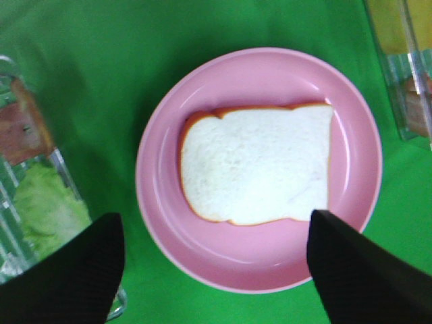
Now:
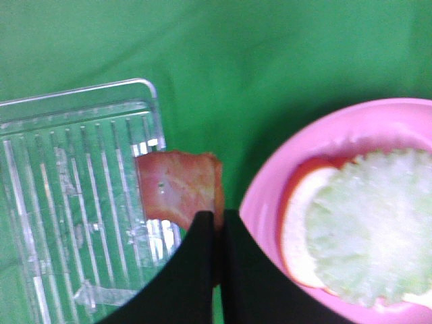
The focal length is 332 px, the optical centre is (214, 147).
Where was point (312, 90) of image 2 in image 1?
[186, 50]
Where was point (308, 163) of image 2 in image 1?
[191, 115]
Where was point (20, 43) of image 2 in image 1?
out of view
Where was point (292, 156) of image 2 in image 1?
[175, 111]
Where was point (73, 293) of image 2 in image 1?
out of view
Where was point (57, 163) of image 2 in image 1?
out of view
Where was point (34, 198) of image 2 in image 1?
out of view
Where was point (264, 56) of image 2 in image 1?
[136, 23]
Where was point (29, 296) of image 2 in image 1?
out of view
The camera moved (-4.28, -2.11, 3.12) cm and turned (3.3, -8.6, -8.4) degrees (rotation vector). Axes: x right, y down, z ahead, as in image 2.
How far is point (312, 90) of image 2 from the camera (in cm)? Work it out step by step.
Match in image 1: (186, 50)
Lens distortion: small
Corrected for the turn = (186, 50) rotated by (-3.3, 8.6, 8.4) degrees = (249, 71)
Parallax in x = 249 − 312 = -63 px
Pixels from centre = 249 − 214 = 35 px
Depth = (focal length × move right − pixels from centre × move ahead) ÷ parallax = (332 × (-4.28) − 35 × 3.12) ÷ (-63) = (-1420.96 − 109.2) ÷ (-63) = -1530.16 ÷ (-63) = 24.3 cm
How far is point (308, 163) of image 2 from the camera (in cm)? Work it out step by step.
Match in image 1: (191, 115)
Lens distortion: small
Corrected for the turn = (191, 115) rotated by (-3.3, 8.6, 8.4) degrees = (244, 135)
Parallax in x = 244 − 308 = -64 px
Pixels from centre = 244 − 214 = 30 px
Depth = (focal length × move right − pixels from centre × move ahead) ÷ parallax = (332 × (-4.28) − 30 × 3.12) ÷ (-64) = (-1420.96 − 93.6) ÷ (-64) = -1514.56 ÷ (-64) = 23.7 cm
